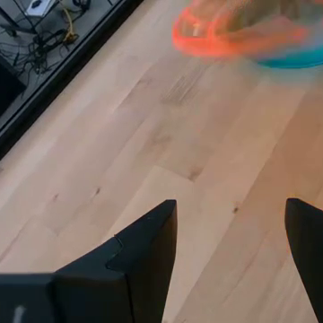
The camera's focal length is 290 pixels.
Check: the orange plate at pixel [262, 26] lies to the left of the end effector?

no

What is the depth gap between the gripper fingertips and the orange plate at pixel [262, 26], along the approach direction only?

around 10.2 inches

